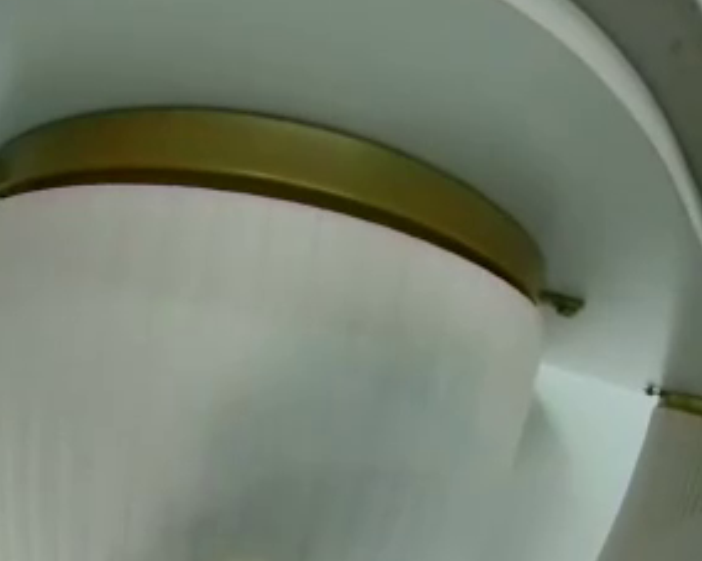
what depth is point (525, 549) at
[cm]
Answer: Around 67.1cm
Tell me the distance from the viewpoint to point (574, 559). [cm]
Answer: Around 70.4cm
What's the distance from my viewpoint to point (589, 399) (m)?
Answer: Around 0.752m
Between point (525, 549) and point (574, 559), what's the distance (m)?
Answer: Around 0.178m
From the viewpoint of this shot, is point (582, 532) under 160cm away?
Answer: Yes
